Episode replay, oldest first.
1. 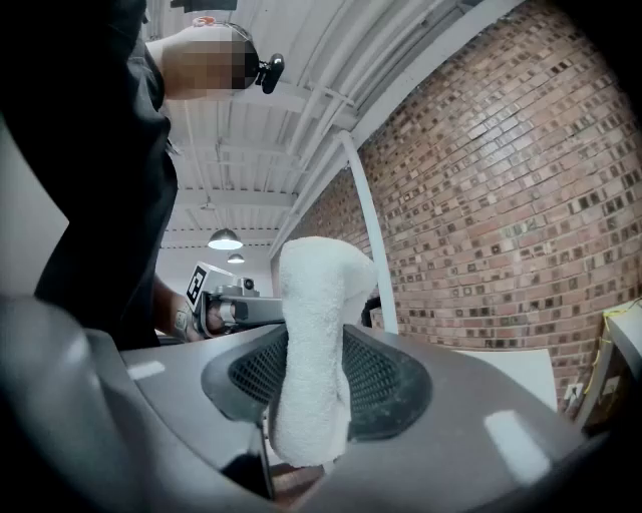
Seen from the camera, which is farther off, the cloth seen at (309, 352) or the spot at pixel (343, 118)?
spot at pixel (343, 118)
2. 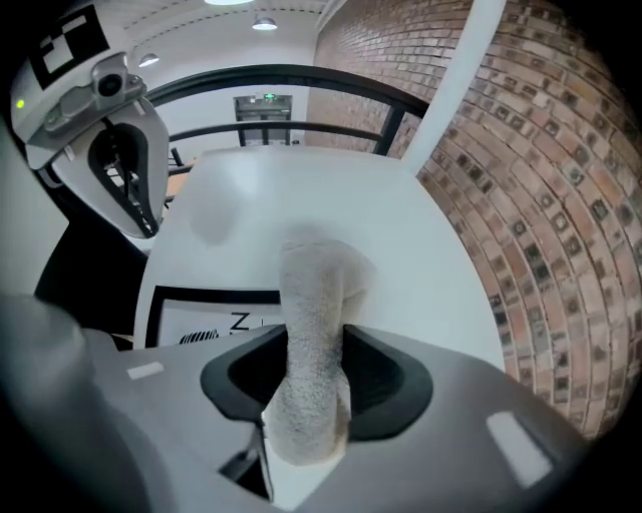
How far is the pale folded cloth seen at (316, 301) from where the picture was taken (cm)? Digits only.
9.6
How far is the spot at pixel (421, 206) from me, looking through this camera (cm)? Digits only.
30.9
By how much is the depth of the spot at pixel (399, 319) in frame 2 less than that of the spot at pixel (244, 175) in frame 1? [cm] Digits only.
197.1
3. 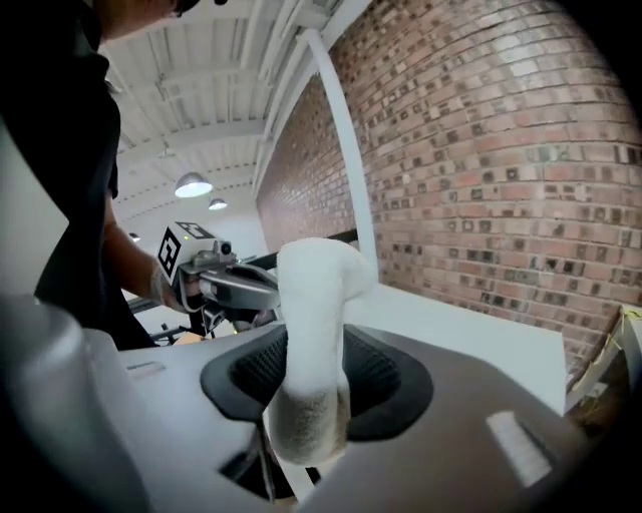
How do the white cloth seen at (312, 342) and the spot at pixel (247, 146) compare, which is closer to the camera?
white cloth seen at (312, 342)
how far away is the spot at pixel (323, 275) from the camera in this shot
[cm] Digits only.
10.8
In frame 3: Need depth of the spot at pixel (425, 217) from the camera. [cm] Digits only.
61.9
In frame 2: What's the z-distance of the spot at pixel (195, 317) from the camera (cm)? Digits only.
14.3
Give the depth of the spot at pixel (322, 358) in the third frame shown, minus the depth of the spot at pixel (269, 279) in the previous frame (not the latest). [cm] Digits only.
-9.1
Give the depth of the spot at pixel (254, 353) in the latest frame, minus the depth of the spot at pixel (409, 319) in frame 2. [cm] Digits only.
-11.6
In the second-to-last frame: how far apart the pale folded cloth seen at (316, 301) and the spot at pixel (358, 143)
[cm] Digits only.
152.8
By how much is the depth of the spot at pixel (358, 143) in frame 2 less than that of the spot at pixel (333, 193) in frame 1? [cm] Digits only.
58.8
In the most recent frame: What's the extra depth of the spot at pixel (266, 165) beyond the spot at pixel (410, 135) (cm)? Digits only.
208.8
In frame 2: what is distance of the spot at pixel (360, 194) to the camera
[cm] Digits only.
29.3
